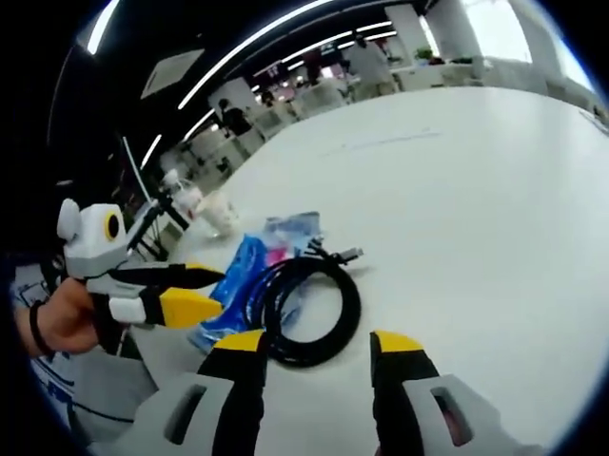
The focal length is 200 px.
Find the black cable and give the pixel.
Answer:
[308,308]

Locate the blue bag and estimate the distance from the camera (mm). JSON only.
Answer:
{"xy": [243, 284], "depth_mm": 210}

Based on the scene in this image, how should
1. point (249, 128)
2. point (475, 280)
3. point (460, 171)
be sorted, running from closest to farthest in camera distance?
point (475, 280)
point (460, 171)
point (249, 128)

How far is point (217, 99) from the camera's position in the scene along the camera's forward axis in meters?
3.461

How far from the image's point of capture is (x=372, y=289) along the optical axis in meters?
0.177

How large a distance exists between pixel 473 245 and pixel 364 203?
15.2 cm

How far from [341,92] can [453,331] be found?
8.420 ft

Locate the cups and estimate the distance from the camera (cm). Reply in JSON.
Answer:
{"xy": [213, 213], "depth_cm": 33.6}

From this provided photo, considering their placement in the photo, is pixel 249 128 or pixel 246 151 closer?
pixel 249 128

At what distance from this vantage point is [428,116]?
1.270ft

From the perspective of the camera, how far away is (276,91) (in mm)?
2708

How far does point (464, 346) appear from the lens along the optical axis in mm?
103

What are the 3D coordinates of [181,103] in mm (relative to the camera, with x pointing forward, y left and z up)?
(3138, 3092, 3150)

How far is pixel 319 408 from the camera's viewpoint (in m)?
0.119

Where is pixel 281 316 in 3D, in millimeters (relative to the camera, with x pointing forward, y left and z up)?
(182, 31, -76)

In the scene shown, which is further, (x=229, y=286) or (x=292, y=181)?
(x=292, y=181)

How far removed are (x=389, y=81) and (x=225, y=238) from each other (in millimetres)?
2769

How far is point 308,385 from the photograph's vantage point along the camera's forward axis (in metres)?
0.137

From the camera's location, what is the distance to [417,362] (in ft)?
0.210

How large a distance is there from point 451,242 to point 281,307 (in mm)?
181
